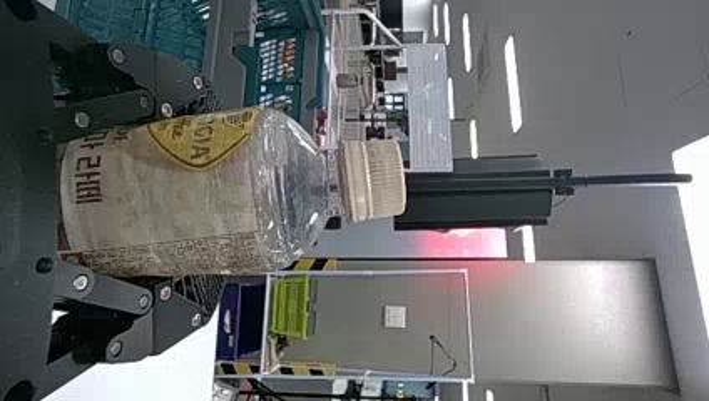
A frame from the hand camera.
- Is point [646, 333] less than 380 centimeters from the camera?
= yep
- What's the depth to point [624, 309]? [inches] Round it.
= 83
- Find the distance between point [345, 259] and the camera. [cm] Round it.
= 237
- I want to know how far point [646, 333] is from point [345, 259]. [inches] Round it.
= 71
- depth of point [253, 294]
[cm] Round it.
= 209
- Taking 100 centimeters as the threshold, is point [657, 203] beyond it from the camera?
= yep
